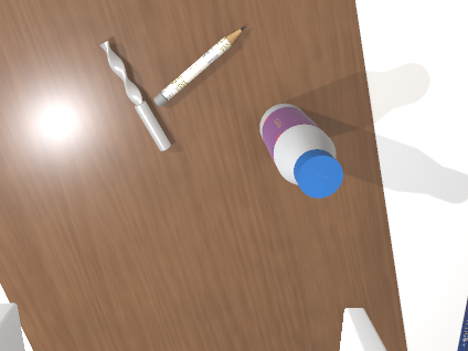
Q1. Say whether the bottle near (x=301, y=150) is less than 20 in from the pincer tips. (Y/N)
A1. Y

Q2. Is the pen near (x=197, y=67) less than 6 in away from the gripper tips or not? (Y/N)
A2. N

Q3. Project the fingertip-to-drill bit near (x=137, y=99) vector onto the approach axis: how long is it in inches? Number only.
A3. 11.3

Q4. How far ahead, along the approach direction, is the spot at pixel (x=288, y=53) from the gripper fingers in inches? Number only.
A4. 12.0

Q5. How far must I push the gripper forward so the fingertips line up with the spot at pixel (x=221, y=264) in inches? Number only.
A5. 11.6

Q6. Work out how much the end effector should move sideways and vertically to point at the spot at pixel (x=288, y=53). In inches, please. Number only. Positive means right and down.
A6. [+2.6, -1.2]

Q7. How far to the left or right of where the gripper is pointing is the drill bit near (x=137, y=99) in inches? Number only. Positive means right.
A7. -2.6

